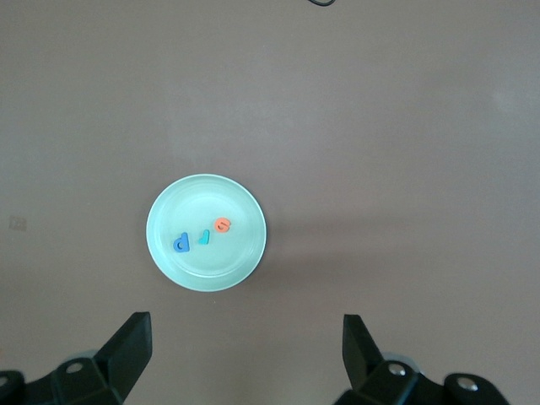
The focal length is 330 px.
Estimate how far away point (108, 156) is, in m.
0.549
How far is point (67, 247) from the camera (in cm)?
56.7
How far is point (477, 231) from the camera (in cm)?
56.7
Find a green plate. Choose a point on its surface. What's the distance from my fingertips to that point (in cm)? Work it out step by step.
Where the fingertips would meet: pixel (250, 322), depth ≈ 16.4 cm
Green plate: pixel (207, 271), depth ≈ 56.9 cm
Ahead = object depth - fingertip depth = 56.9 - 16.4 = 40.5 cm
Right of the fingertips ≈ -10.1 cm
Down from the fingertips ≈ 5.8 cm
Total distance = sqrt(ahead^2 + right^2 + down^2) = sqrt(40.5^2 + (-10.1)^2 + 5.8^2) = 42.1 cm
